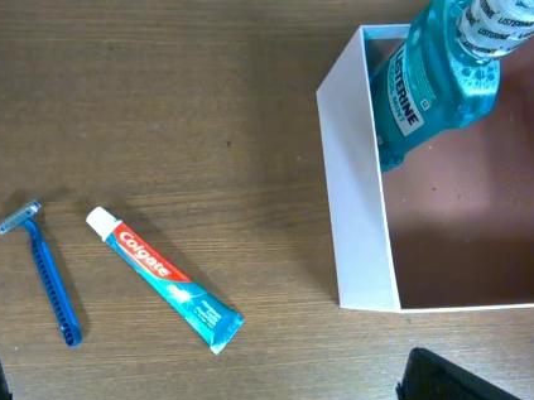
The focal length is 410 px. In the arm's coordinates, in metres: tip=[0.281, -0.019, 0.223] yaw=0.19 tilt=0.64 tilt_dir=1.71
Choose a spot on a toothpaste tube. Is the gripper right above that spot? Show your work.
Toothpaste tube: at (211, 317)
Going straight down, the gripper lands at: (194, 326)
Error right in the image ≈ 0.014 m
Error up in the image ≈ 0.008 m
Image right, in the arm's axes = (cos(yaw), sin(yaw)) = (cos(0.19), sin(0.19)) = (0.982, 0.189)
Image up, in the arm's axes = (-sin(yaw), cos(yaw)) = (-0.189, 0.982)
Move = error right × image right + error up × image up = 0.014 × (0.982, 0.189) + 0.008 × (-0.189, 0.982) = (0.012, 0.011) m
Goal = tip + move = (0.281, -0.019) + (0.012, 0.011) = (0.293, -0.008) m
Distance to move = √(0.012² + 0.011²) = 0.016 m
Lined up (within 0.02 m)? 0.016 < 0.02, so yes
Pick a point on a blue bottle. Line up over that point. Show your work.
Blue bottle: at (436, 82)
Going straight down, the gripper lands at: (194, 326)
Error right in the image ≈ 0.136 m
Error up in the image ≈ 0.144 m
Image right, in the arm's axes = (cos(yaw), sin(yaw)) = (cos(0.19), sin(0.19)) = (0.982, 0.189)
Image up, in the arm's axes = (-sin(yaw), cos(yaw)) = (-0.189, 0.982)
Move = error right × image right + error up × image up = 0.136 × (0.982, 0.189) + 0.144 × (-0.189, 0.982) = (0.106, 0.167) m
Goal = tip + move = (0.281, -0.019) + (0.106, 0.167) = (0.387, 0.148) m
Distance to move = √(0.106² + 0.167²) = 0.198 m
Lined up before the move (within 0.02 m)? 0.198 ≥ 0.02, so no
